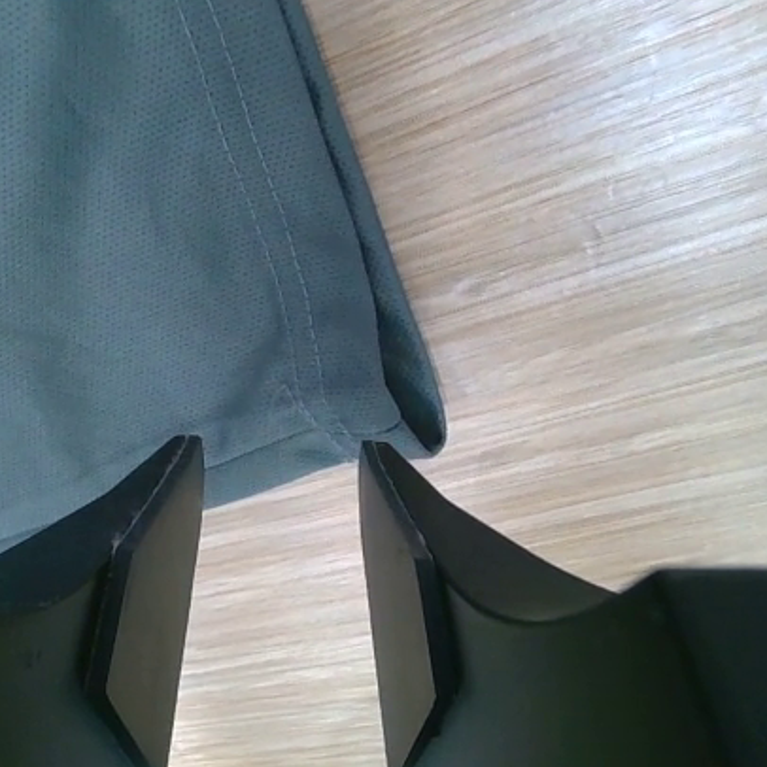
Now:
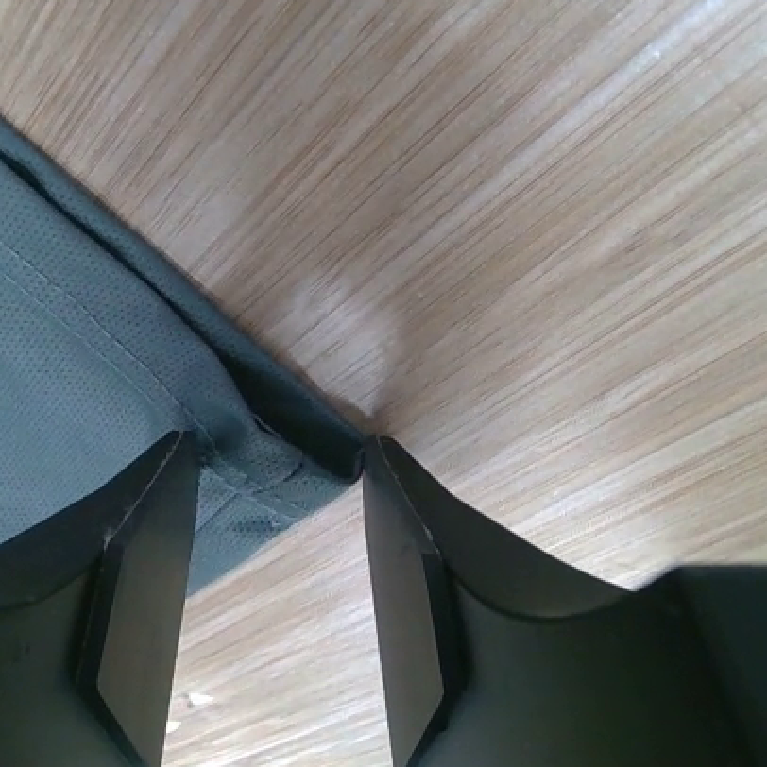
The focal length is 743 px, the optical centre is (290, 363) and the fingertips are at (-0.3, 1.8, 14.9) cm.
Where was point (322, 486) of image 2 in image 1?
[406, 446]
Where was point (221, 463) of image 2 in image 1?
[320, 401]
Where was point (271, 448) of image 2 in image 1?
[376, 401]
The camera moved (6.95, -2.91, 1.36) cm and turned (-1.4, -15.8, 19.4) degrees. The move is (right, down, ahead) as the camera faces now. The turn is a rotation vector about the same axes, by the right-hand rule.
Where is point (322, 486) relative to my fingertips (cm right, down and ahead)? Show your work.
Match in image 1: (406, 446)
Lens distortion: small
Without the rotation = (406, 446) rotated by (1.4, 15.8, -19.4) degrees = (648, 351)
Shift in x = 648 − 322 = 326 px
Pixels from centre = 648 − 290 = 358 px
Depth = (focal length × move right − pixels from centre × move ahead) ÷ shift = (743 × 6.95 − 358 × 1.36) ÷ 326 = (5163.85 − 486.88) ÷ 326 = 4676.97 ÷ 326 = 14.3 cm
Right of the camera = (x − centre x) × depth ÷ focal length = (322 − 290) × 14.3 ÷ 743 = 0.6 cm
Down from the camera = (y − centre y) × depth ÷ focal length = (486 − 363) × 14.3 ÷ 743 = 2.4 cm
Offset = (right, down, depth) − fingertips = (0.6, 2.4, 14.3) − (-0.3, 1.8, 14.9) = (0.9, 0.6, -0.6) cm
Would the fingertips close on that exact spot? yes
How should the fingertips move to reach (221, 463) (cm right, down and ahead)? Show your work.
Match in image 1: (320, 401)
Lens distortion: small
Without the rotation = (320, 401) rotated by (1.4, 15.8, -19.4) degrees = (537, 336)
Shift in x = 537 − 221 = 316 px
Pixels from centre = 537 − 290 = 247 px
Depth = (focal length × move right − pixels from centre × move ahead) ÷ shift = (743 × 6.95 − 247 × 1.36) ÷ 316 = (5163.85 − 335.92) ÷ 316 = 4827.93 ÷ 316 = 15.3 cm
Right of the camera = (x − centre x) × depth ÷ focal length = (221 − 290) × 15.3 ÷ 743 = -1.4 cm
Down from the camera = (y − centre y) × depth ÷ focal length = (463 − 363) × 15.3 ÷ 743 = 2.1 cm
Offset = (right, down, depth) − fingertips = (-1.4, 2.1, 15.3) − (-0.3, 1.8, 14.9) = (-1.1, 0.3, 0.4) cm
Would the fingertips close on that exact spot? yes
